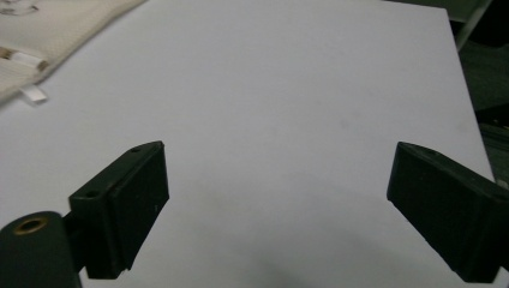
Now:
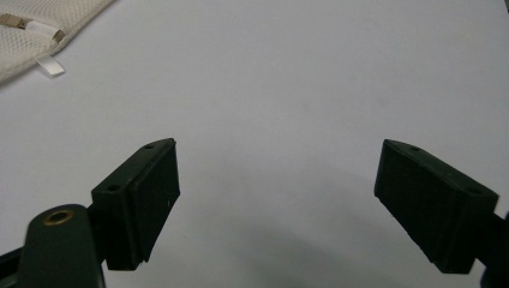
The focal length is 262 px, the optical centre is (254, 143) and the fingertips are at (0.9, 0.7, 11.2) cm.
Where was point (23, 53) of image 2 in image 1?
[6, 81]
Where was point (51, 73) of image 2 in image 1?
[33, 99]
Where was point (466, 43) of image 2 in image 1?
[422, 69]
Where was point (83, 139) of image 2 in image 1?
[64, 165]
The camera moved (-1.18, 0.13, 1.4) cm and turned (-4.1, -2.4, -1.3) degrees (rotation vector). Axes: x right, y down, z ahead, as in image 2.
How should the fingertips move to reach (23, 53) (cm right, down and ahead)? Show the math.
Same point in image 1: (6, 81)
Lens distortion: small
With the camera's turn undone = (6, 81) rotated by (4.1, 2.4, 1.3) degrees = (23, 58)
Disparity in y = 58 - 53 = 5 px, too small to triangulate
Estimated depth ≈ 22.3 cm
Right of the camera ≈ -19.8 cm
Down from the camera ≈ -7.8 cm
Offset = (right, down, depth) - fingertips = (-19.8, -7.8, 22.3) - (0.9, 0.7, 11.2) = (-20.7, -8.5, 11.1) cm
Would the fingertips close on that exact spot? no
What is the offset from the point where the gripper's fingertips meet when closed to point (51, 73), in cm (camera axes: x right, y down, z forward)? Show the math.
Same point in image 1: (33, 99)
Lens distortion: small
With the camera's turn undone = (33, 99) rotated by (4.1, 2.4, 1.3) degrees = (49, 76)
Disparity in y = 76 - 73 = 3 px, too small to triangulate
Estimated depth ≈ 20.8 cm
Right of the camera ≈ -16.3 cm
Down from the camera ≈ -5.7 cm
Offset = (right, down, depth) - fingertips = (-16.3, -5.7, 20.8) - (0.9, 0.7, 11.2) = (-17.2, -6.4, 9.6) cm
Would the fingertips close on that exact spot? no
